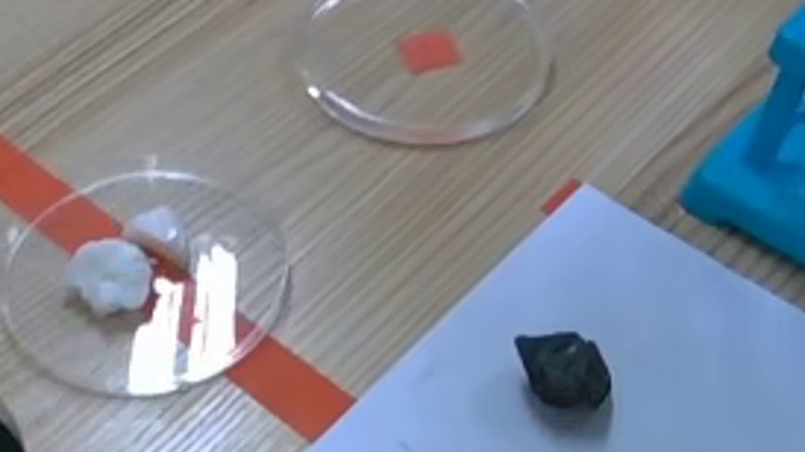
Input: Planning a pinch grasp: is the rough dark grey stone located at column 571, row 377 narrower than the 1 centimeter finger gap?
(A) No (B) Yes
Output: (A)
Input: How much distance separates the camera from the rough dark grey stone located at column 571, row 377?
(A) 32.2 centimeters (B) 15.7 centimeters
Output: (A)
